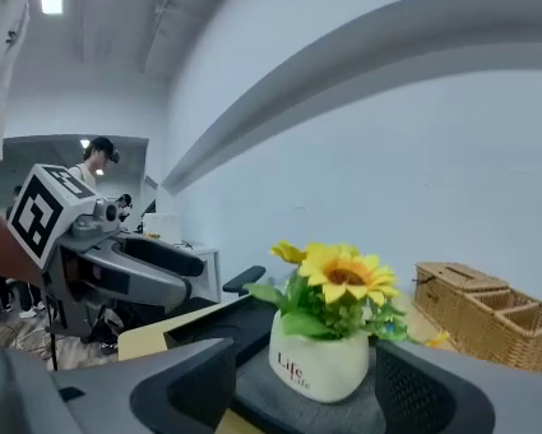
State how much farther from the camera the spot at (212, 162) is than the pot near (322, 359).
Approximately 130.3 cm.
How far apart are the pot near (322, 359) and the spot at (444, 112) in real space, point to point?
Approximately 61.1 cm.
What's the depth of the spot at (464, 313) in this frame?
Approximately 18.0 cm.
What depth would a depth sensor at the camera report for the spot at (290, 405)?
Approximately 15.1 cm.
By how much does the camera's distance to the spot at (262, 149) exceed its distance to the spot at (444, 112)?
Approximately 60.1 cm.
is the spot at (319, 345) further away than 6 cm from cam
Yes.
